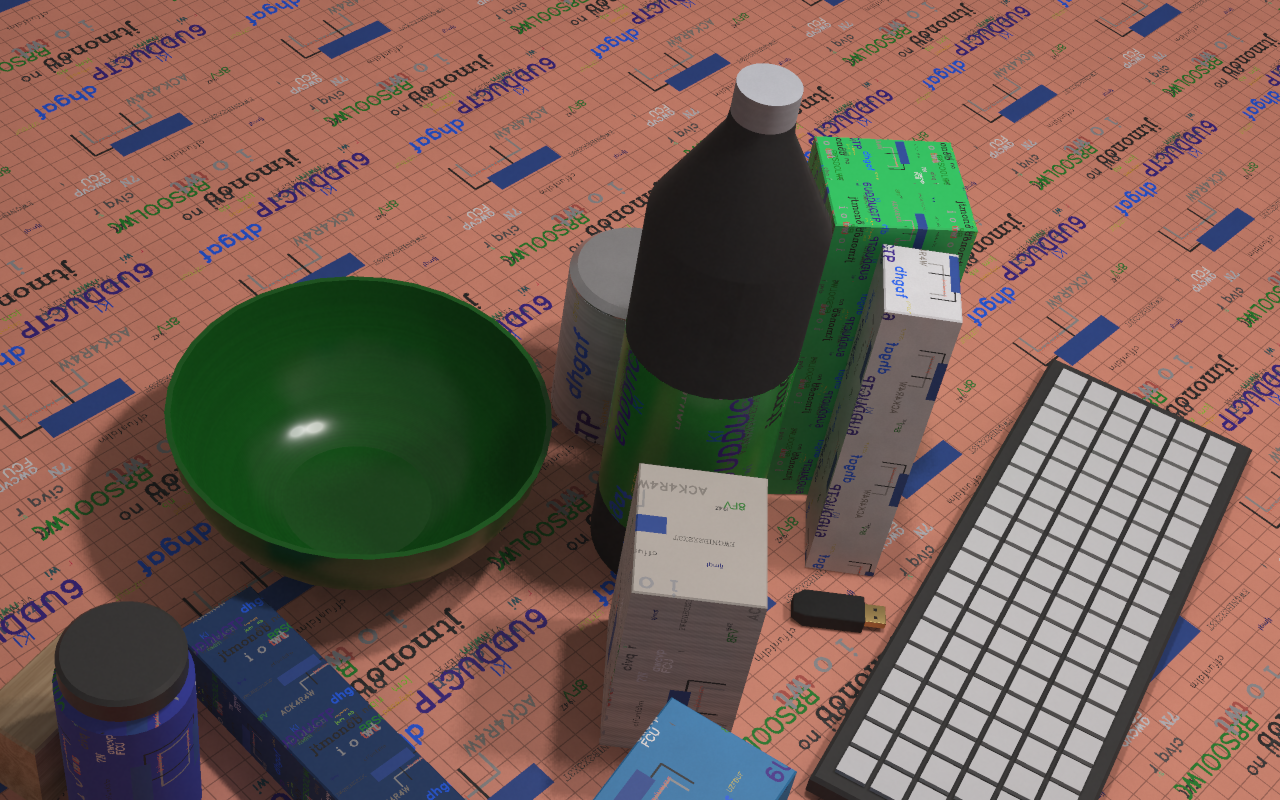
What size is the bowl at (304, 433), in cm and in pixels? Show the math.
Real size ~ 19.6 cm
Edge pixels: (166, 433), (550, 433)
Size in pixels = 550 - 166 = 384 px
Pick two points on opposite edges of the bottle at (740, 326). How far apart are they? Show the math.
Real size ~ 8.5 cm
Edge pixels: (628, 307), (803, 338)
Size in pixels = sqrt((803 - 628)**2 + (338 - 307)**2) = 178 px
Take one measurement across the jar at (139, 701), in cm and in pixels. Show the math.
Real size ~ 5.9 cm
Edge pixels: (55, 706), (196, 698)
Size in pixels = sqrt((196 - 55)**2 + (706 - 698)**2) = 141 px
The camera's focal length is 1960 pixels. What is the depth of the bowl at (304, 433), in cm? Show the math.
Distance = focal length * real size / size in pixels = 1960 * 19.6 / 384 = 100.0 cm
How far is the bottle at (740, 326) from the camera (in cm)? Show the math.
Distance = focal length * real size / size in pixels = 1960 * 8.5 / 178 = 93.6 cm
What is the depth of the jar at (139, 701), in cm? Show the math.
Distance = focal length * real size / size in pixels = 1960 * 5.9 / 141 = 82.0 cm
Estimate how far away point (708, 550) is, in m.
0.912
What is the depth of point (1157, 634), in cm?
106.0
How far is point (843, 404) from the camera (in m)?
1.022
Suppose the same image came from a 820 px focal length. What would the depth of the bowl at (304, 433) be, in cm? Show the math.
Distance = focal length * real size / size in pixels = 820 * 19.6 / 384 = 41.9 cm
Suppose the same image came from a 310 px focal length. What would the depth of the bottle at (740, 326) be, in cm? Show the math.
Distance = focal length * real size / size in pixels = 310 * 8.5 / 178 = 14.8 cm
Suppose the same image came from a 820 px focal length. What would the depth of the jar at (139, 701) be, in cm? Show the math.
Distance = focal length * real size / size in pixels = 820 * 5.9 / 141 = 34.3 cm
